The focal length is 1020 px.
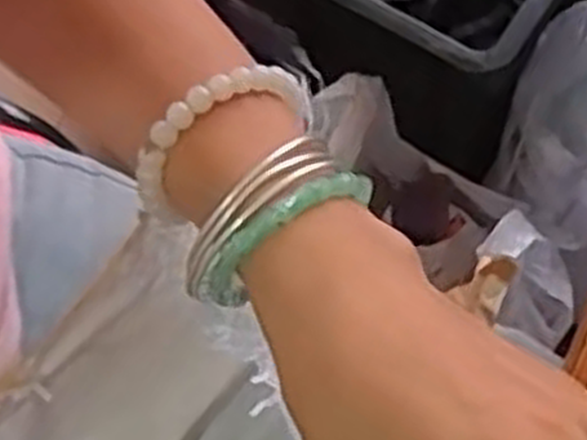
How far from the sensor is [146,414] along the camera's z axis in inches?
15.21

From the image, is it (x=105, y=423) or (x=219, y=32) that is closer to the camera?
(x=219, y=32)

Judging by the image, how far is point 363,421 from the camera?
0.804ft

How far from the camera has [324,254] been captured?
272 mm

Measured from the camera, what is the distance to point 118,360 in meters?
0.373

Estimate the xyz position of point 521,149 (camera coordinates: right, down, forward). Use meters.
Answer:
(0.185, -0.058, 0.814)

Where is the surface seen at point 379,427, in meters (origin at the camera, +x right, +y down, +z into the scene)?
(0.021, 0.050, 0.242)

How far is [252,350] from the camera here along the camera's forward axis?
0.367 m

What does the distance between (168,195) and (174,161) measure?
15mm

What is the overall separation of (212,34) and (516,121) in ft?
1.765

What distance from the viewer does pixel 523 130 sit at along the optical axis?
818mm

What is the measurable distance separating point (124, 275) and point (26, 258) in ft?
0.383

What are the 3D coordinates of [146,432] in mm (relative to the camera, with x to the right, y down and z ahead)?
(-55, 80, 389)

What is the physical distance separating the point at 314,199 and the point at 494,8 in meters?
0.536

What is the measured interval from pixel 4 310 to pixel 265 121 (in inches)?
6.13

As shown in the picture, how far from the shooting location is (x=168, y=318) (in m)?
0.374

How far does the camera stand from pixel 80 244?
449 mm

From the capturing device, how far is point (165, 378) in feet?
1.262

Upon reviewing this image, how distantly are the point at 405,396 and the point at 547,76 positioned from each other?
59.4 cm
